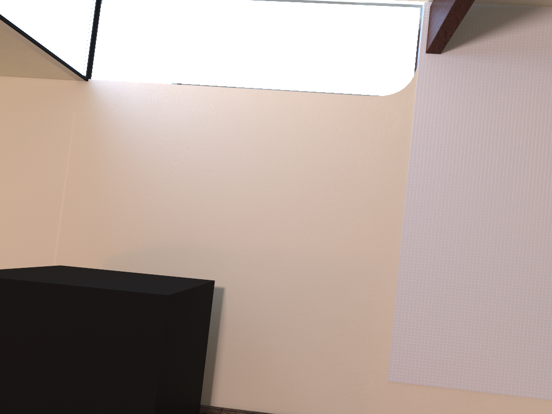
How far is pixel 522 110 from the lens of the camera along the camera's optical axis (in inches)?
109

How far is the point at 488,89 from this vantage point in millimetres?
2811

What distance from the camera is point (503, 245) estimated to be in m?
2.73

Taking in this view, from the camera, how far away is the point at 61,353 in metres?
1.79

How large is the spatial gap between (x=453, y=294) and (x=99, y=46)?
2701 mm

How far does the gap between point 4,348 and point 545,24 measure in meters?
3.26

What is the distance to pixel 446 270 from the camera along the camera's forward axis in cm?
275

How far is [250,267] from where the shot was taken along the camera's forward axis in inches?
112

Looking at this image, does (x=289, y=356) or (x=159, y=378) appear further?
(x=289, y=356)

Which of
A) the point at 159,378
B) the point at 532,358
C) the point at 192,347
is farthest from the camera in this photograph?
the point at 532,358

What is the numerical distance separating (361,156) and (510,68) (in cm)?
101

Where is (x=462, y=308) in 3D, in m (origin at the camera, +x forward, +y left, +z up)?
(2.74, -1.07, -0.47)

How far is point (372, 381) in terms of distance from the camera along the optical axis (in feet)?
9.13

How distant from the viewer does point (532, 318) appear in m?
2.71

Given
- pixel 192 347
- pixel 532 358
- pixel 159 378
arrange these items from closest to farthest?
pixel 159 378 → pixel 192 347 → pixel 532 358

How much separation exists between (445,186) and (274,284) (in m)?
1.15

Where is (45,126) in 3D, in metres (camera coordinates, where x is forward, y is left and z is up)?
(3.03, 1.46, 0.63)

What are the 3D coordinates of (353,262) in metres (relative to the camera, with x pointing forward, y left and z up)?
(2.80, -0.46, -0.22)

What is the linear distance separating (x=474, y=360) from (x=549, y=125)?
4.67 feet

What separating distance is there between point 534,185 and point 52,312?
257 centimetres

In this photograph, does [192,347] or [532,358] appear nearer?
[192,347]

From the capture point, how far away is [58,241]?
297 centimetres
